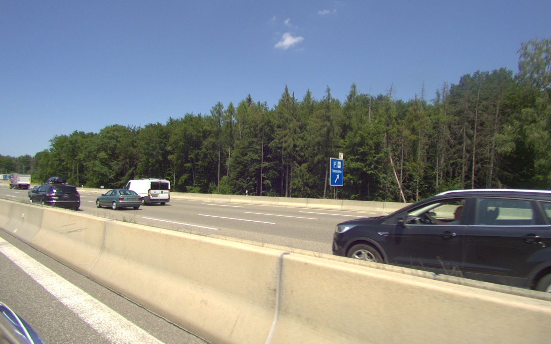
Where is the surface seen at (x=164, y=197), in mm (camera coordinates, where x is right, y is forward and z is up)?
(-8691, 23615, -1949)

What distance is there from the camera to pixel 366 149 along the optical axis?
48.5 metres

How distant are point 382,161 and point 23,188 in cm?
7915

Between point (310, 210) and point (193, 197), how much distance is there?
1874 cm

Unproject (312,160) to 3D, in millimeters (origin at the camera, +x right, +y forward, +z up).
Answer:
(7552, 62693, 2212)

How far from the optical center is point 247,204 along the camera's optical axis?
1275 inches

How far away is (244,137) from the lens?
237 feet

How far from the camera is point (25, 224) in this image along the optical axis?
7.56m

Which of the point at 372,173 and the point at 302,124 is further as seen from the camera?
the point at 302,124

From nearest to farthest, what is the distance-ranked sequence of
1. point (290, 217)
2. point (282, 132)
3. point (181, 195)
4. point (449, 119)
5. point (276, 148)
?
point (290, 217)
point (181, 195)
point (449, 119)
point (282, 132)
point (276, 148)

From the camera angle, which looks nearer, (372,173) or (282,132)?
(372,173)

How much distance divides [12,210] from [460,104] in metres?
62.1

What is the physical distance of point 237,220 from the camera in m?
15.8

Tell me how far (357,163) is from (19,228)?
45.1m

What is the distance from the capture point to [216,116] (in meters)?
78.0

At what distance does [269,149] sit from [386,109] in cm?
2828

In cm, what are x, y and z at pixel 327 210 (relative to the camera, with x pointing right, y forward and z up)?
(437, 2612, -316)

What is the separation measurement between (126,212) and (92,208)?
2526mm

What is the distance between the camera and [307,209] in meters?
26.9

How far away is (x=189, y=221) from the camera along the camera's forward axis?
15.1m

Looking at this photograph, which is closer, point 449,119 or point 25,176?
point 449,119

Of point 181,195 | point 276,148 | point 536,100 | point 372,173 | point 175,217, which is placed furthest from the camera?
point 276,148

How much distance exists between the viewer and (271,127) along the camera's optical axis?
71.0 m
